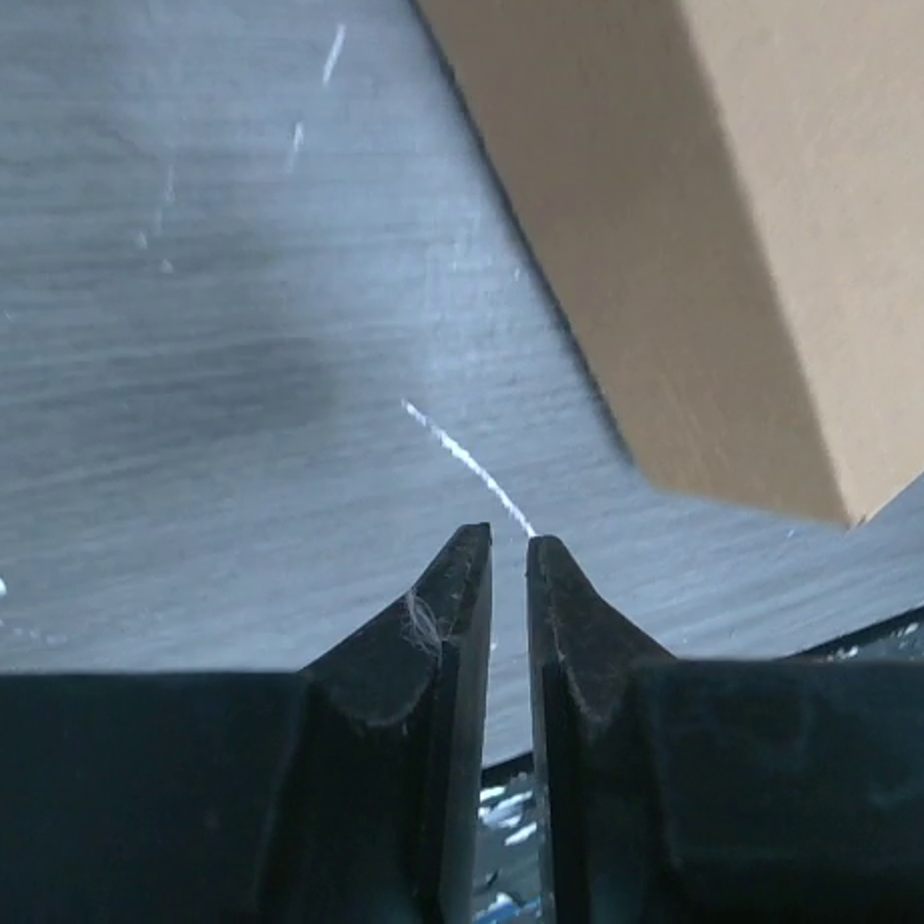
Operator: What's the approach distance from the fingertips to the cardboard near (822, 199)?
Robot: approx. 3.6 cm
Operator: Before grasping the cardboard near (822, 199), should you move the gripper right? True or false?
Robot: true
